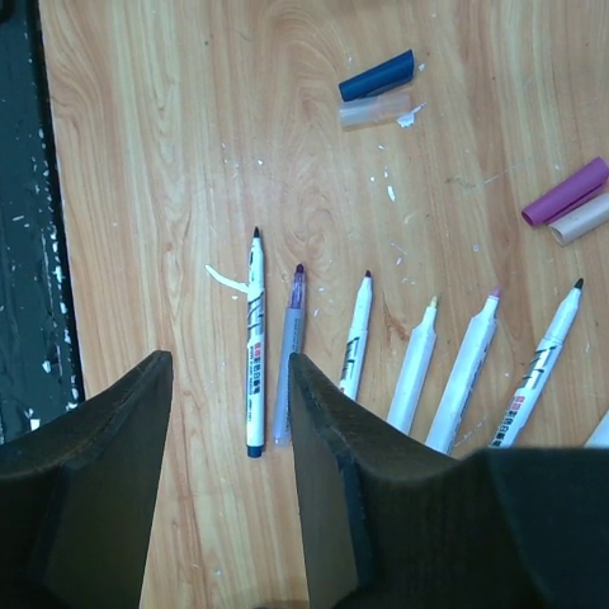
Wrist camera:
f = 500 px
Lining my fingers up with the purple cap seen at column 585, row 184 takes a sideways move of 172 millimeters right.
The separation between the fingertips and the navy cap seen at column 393, row 72 measures 201 millimeters.
From the end effector fingertips to the white pen seen at column 480, row 330 it is 166 millimeters.
In the pointing direction, the distance still to close between the jaws and the purple cap seen at column 585, row 184 is 119 millimeters.
